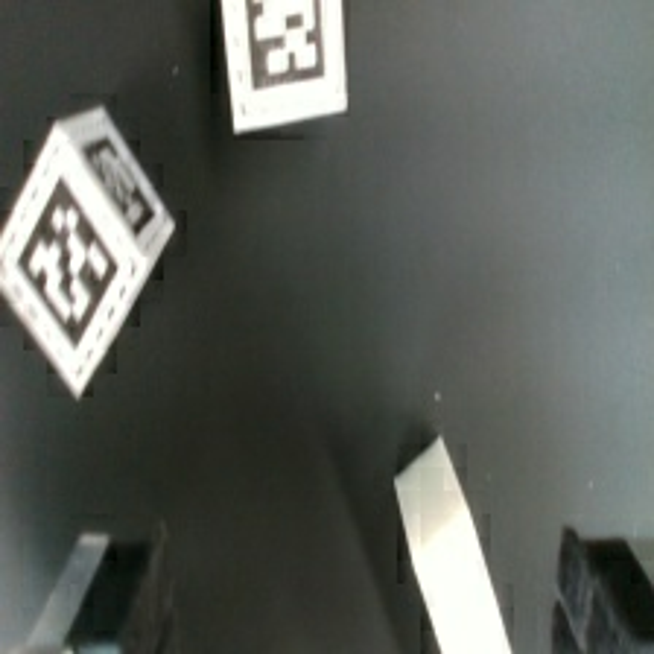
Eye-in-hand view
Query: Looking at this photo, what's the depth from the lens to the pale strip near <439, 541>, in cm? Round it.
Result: about 15 cm
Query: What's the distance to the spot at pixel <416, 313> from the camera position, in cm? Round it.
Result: about 17 cm
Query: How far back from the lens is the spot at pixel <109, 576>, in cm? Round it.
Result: about 7 cm
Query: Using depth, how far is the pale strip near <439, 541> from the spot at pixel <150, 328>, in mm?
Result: about 107 mm
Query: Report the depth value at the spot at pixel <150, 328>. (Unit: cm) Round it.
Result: about 16 cm
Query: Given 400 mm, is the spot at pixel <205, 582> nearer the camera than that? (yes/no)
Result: yes
